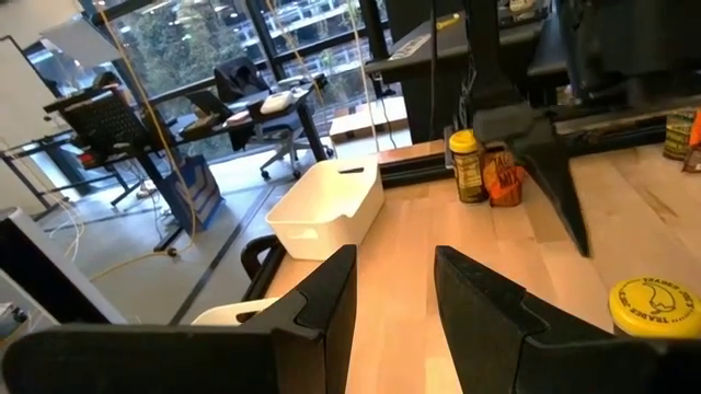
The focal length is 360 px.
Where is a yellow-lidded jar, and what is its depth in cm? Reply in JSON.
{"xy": [463, 141], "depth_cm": 51.2}
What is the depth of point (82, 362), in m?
0.036
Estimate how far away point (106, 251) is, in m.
2.941
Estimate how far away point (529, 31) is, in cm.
80.7
